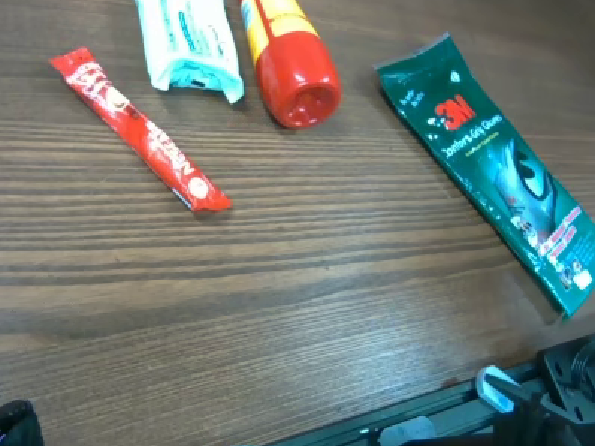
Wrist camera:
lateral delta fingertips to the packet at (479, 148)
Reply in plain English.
Measured left/right from the fingertips, the packet at (479, 148) sits 0.195 m to the right.
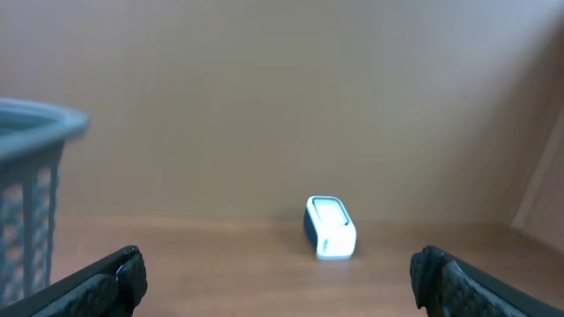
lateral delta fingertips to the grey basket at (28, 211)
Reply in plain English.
Measured left/right from the fingertips, the grey basket at (28, 211) sits 0.202 m to the left.
